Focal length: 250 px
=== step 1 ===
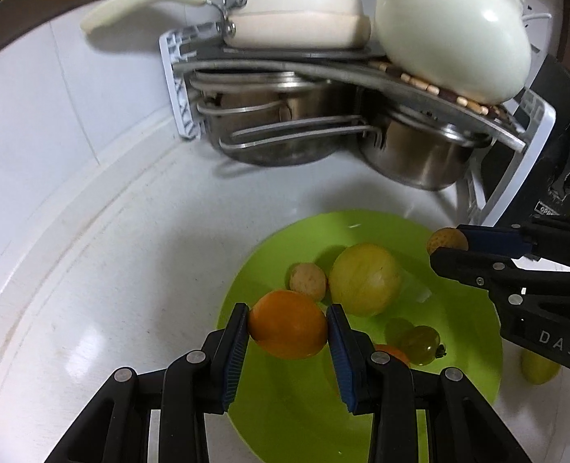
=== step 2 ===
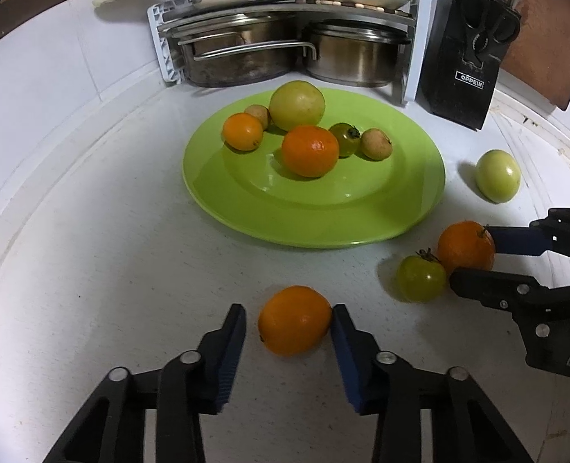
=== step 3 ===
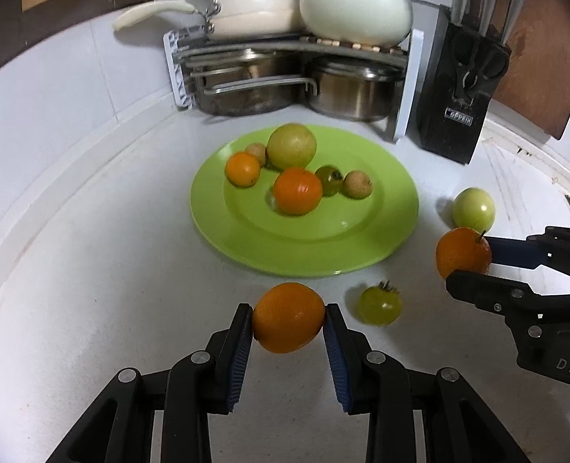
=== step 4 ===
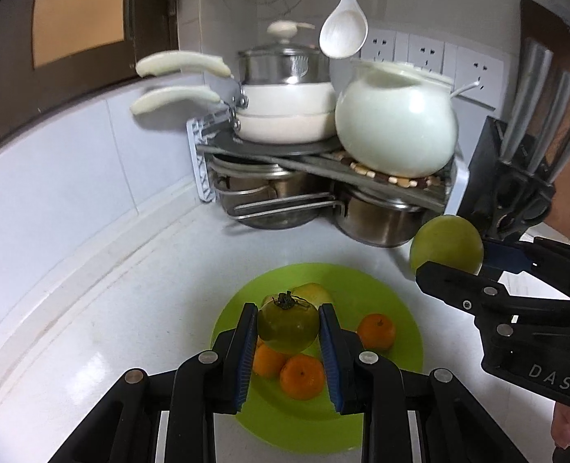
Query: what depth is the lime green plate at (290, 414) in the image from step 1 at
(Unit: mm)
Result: ~122 mm
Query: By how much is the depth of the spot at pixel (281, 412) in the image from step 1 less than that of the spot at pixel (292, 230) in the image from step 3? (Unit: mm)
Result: 86 mm
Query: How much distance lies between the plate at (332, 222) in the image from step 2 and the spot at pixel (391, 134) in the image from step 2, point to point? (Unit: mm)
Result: ~132 mm
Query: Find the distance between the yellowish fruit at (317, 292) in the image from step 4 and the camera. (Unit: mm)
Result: ~240 mm
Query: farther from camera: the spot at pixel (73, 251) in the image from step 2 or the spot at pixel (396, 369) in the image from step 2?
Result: the spot at pixel (73, 251) in the image from step 2
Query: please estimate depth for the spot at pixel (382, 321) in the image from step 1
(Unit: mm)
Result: ~165 mm
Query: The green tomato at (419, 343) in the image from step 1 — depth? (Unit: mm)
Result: ~130 mm
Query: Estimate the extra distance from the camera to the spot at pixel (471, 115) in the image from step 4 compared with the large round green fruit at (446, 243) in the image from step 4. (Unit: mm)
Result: ~188 mm
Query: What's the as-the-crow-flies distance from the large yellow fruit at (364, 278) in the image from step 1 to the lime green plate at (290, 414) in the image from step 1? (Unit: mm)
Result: ~95 mm
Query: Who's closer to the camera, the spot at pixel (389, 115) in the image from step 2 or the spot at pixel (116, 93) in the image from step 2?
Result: the spot at pixel (389, 115) in the image from step 2
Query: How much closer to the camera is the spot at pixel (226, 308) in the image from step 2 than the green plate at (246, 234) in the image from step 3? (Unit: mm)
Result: 64 mm
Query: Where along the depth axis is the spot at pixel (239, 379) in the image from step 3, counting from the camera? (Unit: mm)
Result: ~77 mm
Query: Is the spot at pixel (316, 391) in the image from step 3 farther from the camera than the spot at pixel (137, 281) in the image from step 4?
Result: no
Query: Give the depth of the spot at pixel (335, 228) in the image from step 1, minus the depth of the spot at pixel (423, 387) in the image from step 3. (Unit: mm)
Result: 146 mm
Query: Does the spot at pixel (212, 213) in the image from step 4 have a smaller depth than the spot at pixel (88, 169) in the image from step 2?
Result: no
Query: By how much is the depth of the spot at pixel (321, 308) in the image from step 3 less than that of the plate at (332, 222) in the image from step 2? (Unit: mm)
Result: 38 mm
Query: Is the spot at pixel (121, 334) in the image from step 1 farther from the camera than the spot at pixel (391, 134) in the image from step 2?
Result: no
